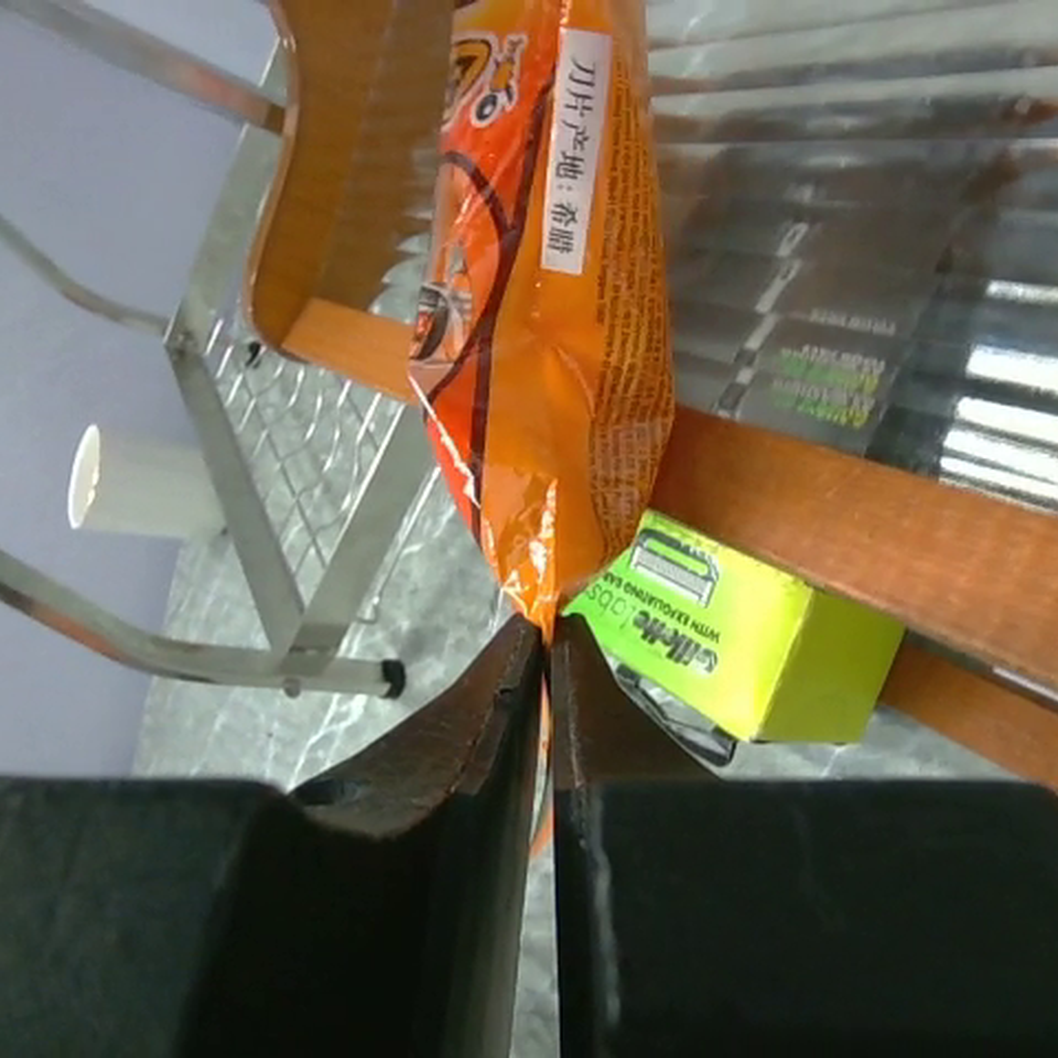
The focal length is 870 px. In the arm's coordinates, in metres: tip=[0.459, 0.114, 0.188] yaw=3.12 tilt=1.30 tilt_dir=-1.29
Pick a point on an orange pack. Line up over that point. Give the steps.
Orange pack: at (543, 358)
Where the gripper would land: (948, 691)
Error right in the image ≈ 0.024 m (as if seen from straight overhead; perspective puts the point's pixel left of the landing spot)
Error up in the image ≈ 0.036 m
Image right, in the arm's axes = (cos(yaw), sin(yaw)) = (cos(3.12), sin(3.12)) = (-1.000, 0.022)
Image up, in the arm's axes = (-sin(yaw), cos(yaw)) = (-0.022, -1.000)
Move = error right × image right + error up × image up = 0.024 × (-1.000, 0.022) + 0.036 × (-0.022, -1.000) = (-0.025, -0.035) m
Target = tip + move = (0.459, 0.114) + (-0.025, -0.035) = (0.434, 0.079) m
Distance to move = √((-0.025)² + (-0.035)²) = 0.043 m
Lined up before moving (within 0.02 m)? 0.043 ≥ 0.02, so no
